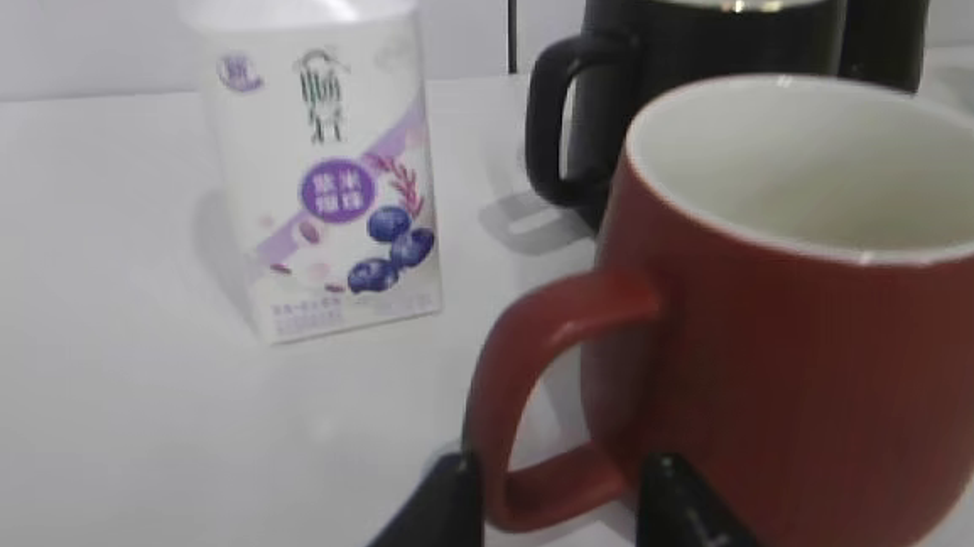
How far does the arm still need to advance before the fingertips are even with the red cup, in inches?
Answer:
approximately 1.2in
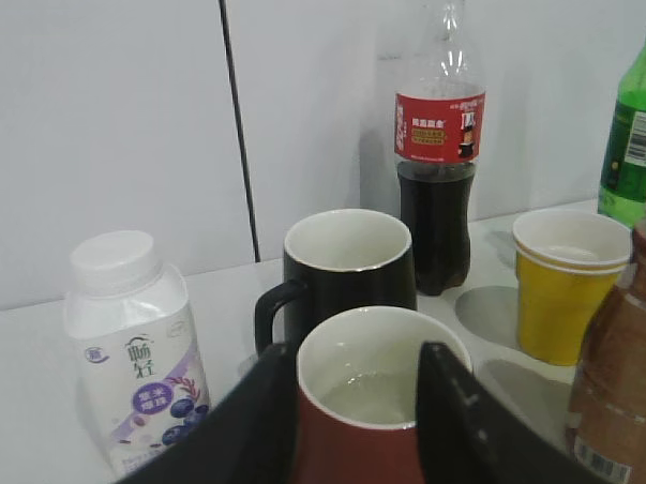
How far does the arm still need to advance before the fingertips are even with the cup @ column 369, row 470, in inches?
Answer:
approximately 2.0in
